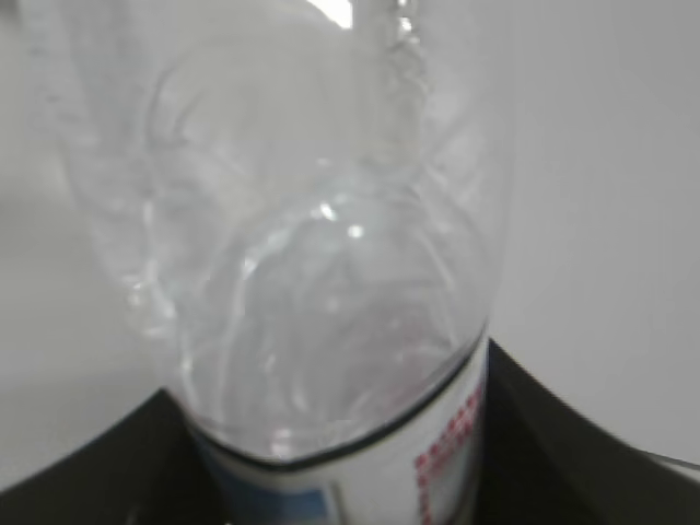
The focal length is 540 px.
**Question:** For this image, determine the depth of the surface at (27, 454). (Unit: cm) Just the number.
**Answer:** 21.8

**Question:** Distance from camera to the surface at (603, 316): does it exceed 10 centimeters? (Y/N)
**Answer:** Y

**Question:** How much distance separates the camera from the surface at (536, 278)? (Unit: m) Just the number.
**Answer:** 0.306

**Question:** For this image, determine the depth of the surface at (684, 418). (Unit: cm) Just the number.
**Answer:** 26.4

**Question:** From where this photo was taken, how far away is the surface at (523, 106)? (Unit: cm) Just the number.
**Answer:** 30.8

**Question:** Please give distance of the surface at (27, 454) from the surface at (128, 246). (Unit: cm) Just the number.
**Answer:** 9.2

